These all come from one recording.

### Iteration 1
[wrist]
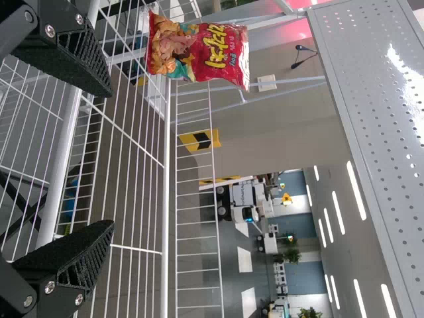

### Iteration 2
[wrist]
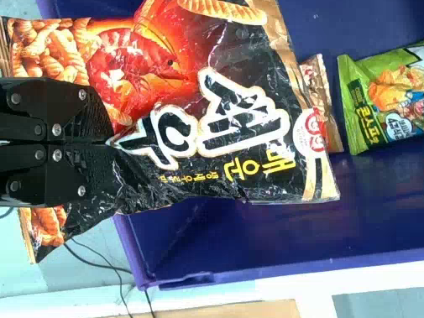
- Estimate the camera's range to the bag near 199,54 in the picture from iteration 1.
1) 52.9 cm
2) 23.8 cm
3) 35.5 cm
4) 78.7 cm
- 1) 52.9 cm
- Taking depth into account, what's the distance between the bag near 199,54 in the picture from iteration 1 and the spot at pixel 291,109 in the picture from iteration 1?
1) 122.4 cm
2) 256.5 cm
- 1) 122.4 cm
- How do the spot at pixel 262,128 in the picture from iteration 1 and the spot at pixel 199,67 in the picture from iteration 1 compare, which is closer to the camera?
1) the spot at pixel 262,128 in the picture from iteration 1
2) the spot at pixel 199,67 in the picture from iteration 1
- 2) the spot at pixel 199,67 in the picture from iteration 1
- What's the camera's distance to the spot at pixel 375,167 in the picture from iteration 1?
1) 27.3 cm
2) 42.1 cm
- 2) 42.1 cm
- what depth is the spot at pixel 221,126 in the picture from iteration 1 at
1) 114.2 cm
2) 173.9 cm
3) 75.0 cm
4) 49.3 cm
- 2) 173.9 cm
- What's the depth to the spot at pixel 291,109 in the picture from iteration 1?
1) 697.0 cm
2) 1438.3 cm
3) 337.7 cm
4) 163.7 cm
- 4) 163.7 cm
